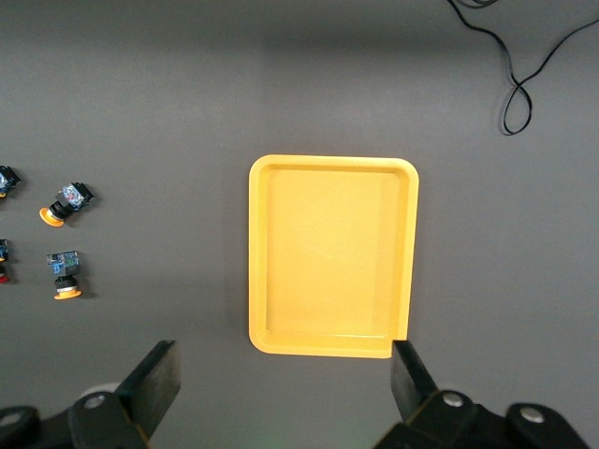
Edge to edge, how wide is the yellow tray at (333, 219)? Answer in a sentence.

The width of the yellow tray at (333, 219) is 265 mm.

